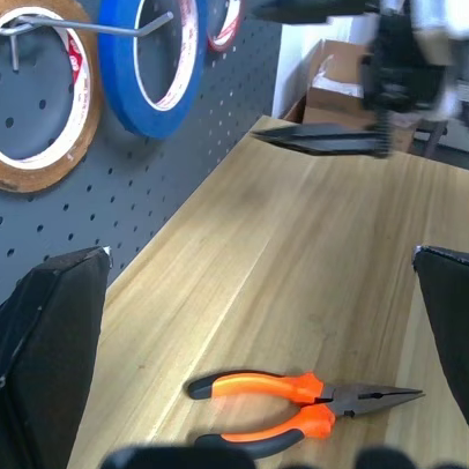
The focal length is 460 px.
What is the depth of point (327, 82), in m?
1.096
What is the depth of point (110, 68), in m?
0.253
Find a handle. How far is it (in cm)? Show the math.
Location: (304, 388)
Opposite edges: (190, 384), (322, 388)
Apparent size = √((322 − 190)² + (388 − 384)²) = 132 px
Real size ≈ 8.9 cm
Distance = focal length × real size ÷ apparent size = 460 × 8.9 ÷ 132 = 31.0 cm
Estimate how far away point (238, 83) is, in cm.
49.6
